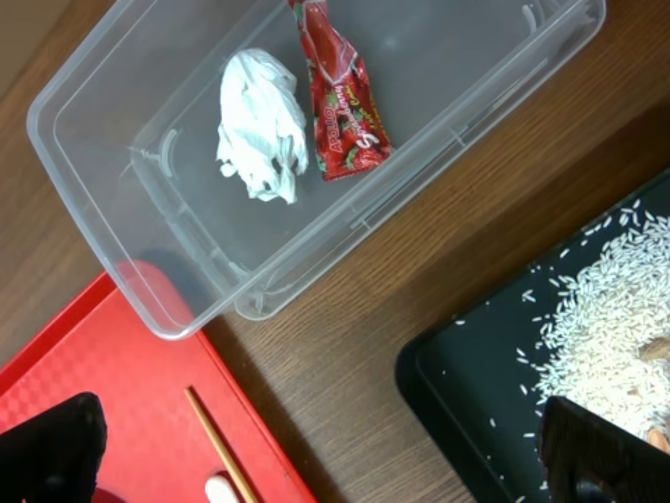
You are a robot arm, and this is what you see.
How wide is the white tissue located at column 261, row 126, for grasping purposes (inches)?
The white tissue located at column 261, row 126: about 2.3 inches.
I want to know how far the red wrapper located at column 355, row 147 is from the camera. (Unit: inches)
Maybe 11.9 inches.
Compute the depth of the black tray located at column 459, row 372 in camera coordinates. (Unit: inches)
Maybe 12.0 inches.
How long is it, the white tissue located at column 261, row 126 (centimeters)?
close to 9.9 centimeters
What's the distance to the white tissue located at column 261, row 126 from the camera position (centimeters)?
Roughly 31.7 centimeters.
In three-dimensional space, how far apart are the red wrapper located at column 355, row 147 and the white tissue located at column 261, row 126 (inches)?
Straight line: 2.7 inches.
